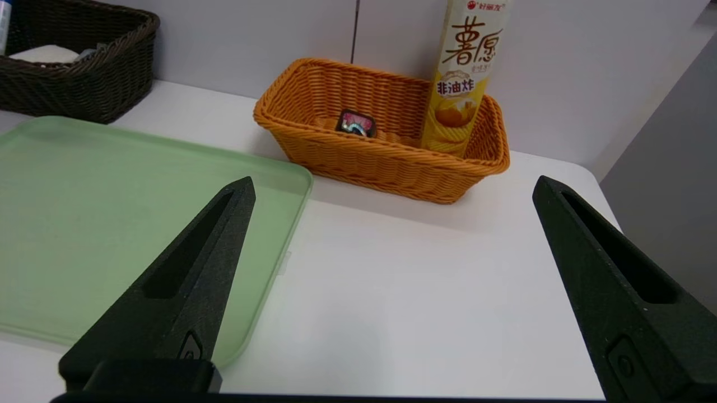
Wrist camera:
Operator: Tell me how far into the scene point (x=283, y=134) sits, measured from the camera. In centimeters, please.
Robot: 40.0 cm
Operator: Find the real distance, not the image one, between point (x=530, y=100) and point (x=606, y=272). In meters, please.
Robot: 0.514 m
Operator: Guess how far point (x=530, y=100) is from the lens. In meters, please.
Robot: 0.526 m
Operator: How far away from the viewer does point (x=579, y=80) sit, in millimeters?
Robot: 496 mm
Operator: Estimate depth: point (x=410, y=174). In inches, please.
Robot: 16.6 in
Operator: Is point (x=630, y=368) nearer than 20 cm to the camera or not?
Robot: Yes
